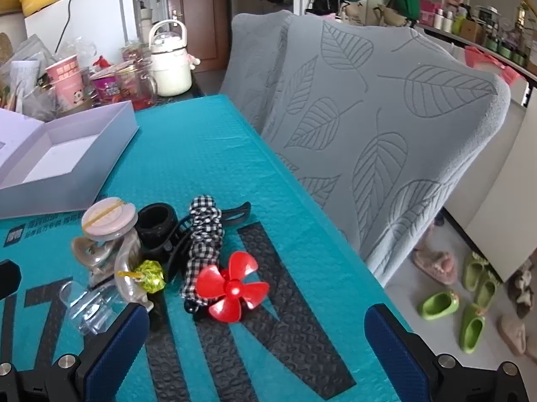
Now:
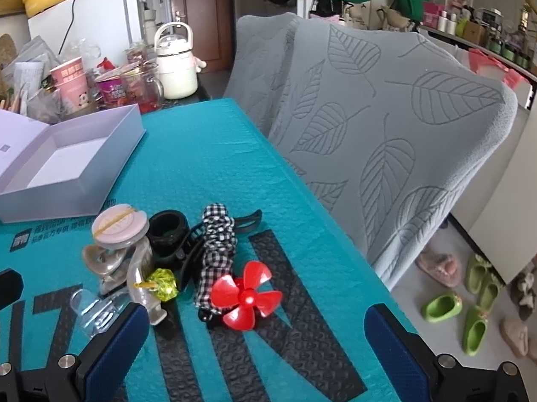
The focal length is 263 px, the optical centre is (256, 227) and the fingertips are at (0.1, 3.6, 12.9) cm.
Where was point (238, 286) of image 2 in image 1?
[223, 277]
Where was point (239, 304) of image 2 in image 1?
[225, 296]
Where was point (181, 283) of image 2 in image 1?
[168, 274]
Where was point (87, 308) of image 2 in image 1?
[76, 300]
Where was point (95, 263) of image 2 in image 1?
[85, 255]
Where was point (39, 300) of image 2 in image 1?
[30, 293]
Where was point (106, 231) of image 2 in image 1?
[95, 223]
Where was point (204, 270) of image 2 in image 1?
[190, 261]
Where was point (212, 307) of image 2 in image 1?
[198, 298]
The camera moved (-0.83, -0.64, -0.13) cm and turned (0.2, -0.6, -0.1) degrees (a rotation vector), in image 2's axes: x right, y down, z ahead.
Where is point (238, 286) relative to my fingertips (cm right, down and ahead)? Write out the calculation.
In image 1: (223, 277)
Lens distortion: small
Without the rotation = (223, 277) rotated by (-0.2, 0.6, 0.1) degrees = (226, 278)
Disparity in x = 226 − 238 = -12 px
Pixels from centre = 226 − 256 = -30 px
Depth = (focal length × move right − pixels from centre × move ahead) ÷ disparity = (263 × (-0.83) − (-30) × (-0.13)) ÷ (-12) = (-218.29 − 3.9) ÷ (-12) = -222.19 ÷ (-12) = 18.5 cm
Right of the camera = (x − centre x) × depth ÷ focal length = (238 − 256) × 18.5 ÷ 263 = -1.3 cm
Down from the camera = (y − centre y) × depth ÷ focal length = (286 − 227) × 18.5 ÷ 263 = 4.2 cm
From the fingertips = (right, down, depth) − fingertips = (-1.3, 4.2, 18.5) − (0.1, 3.6, 12.9) = (-1.4, 0.6, 5.6) cm
Is that point where the fingertips would close? no
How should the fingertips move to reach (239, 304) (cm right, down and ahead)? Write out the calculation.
In image 1: (225, 296)
Lens distortion: too large to triangulate
Depth ≈ 18.6 cm
Right of the camera ≈ -1.2 cm
Down from the camera ≈ 5.6 cm
From the fingertips = (right, down, depth) − fingertips = (-1.2, 5.6, 18.6) − (0.1, 3.6, 12.9) = (-1.3, 2.0, 5.7) cm
Is that point where the fingertips would close? no
